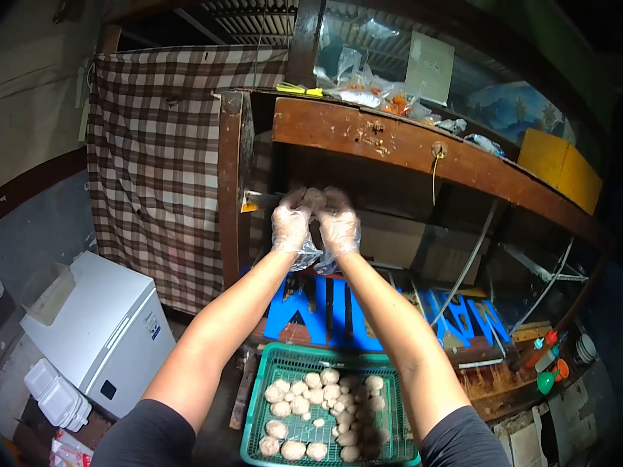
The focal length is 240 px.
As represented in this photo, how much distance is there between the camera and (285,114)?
0.302m

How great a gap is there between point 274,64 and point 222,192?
49.5 cm

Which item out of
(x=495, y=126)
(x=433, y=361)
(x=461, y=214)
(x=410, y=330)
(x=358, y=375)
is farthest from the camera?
(x=495, y=126)

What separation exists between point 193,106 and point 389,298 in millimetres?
756

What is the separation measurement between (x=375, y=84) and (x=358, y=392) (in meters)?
0.775

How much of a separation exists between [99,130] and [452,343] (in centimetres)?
146.2

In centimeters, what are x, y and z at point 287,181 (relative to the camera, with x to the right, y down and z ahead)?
(-6.9, -15.2, 69.2)

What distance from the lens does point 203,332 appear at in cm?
28.1

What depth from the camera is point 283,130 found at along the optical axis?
31.5cm

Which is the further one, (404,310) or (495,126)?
(495,126)

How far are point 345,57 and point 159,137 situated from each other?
654mm

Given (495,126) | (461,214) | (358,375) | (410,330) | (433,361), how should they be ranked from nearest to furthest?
(433,361) < (410,330) < (358,375) < (461,214) < (495,126)

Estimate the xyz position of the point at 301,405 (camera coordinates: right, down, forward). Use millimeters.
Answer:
(-20, 403, 456)

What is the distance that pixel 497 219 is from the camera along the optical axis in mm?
717

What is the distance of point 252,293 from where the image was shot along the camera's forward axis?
0.344m

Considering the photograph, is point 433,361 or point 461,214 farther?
point 461,214

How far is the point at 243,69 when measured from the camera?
1.892ft

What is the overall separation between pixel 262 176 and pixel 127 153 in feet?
1.827

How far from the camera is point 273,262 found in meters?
0.393

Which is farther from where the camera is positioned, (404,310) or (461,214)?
(461,214)

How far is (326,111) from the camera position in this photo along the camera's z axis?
29.9 centimetres

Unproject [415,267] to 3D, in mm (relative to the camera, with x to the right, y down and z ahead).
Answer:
(384, 124, 822)

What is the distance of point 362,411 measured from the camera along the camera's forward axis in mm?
465
